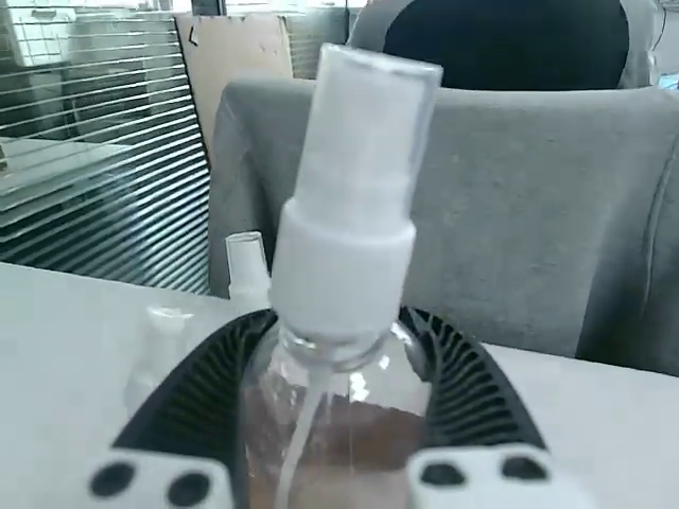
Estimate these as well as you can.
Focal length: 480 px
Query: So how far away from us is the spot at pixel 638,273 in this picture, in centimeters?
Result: 41.6 centimeters.
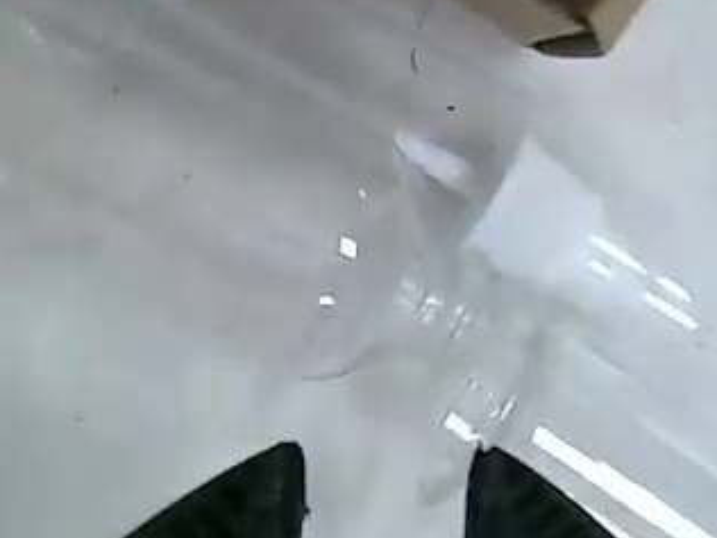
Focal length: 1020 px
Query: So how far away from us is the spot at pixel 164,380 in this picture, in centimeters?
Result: 19.1 centimeters.
